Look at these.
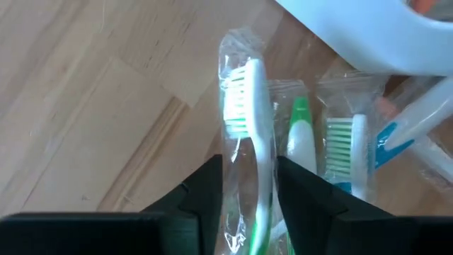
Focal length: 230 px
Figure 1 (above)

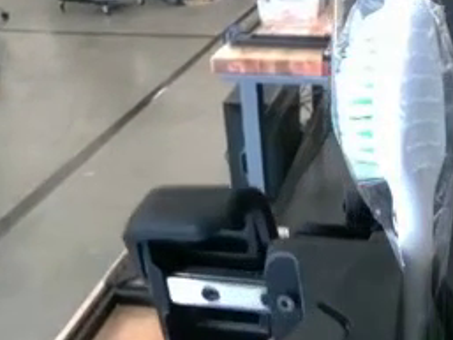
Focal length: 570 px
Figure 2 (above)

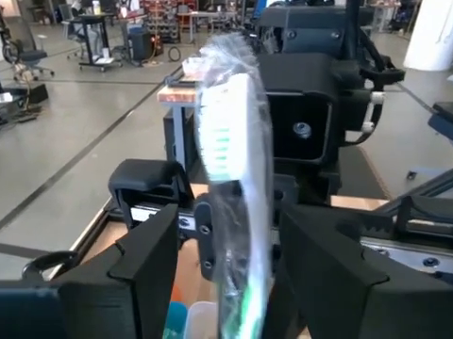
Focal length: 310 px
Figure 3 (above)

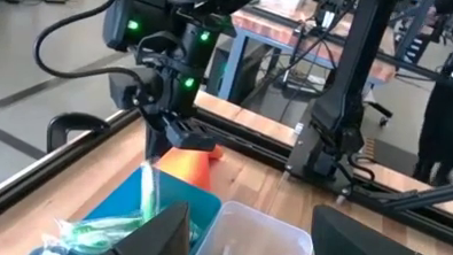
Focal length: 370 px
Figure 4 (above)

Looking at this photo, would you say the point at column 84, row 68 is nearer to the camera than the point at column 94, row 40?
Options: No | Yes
Yes
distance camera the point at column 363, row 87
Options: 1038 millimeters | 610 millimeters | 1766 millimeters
610 millimeters
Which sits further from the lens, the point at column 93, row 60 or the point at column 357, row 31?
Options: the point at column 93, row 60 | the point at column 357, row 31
the point at column 93, row 60
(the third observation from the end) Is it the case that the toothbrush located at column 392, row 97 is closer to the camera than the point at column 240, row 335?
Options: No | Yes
Yes
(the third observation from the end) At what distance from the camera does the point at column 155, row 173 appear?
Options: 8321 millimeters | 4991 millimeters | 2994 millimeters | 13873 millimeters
2994 millimeters
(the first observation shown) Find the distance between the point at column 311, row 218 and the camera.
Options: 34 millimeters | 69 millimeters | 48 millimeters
69 millimeters
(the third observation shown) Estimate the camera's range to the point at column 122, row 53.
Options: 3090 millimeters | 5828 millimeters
5828 millimeters
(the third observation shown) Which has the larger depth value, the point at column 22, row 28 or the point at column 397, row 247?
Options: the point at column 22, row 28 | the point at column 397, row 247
the point at column 22, row 28
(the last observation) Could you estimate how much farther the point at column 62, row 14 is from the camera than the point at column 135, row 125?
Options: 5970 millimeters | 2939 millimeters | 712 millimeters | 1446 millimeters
2939 millimeters
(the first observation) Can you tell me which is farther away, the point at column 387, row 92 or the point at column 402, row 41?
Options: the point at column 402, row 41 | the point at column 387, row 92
the point at column 387, row 92
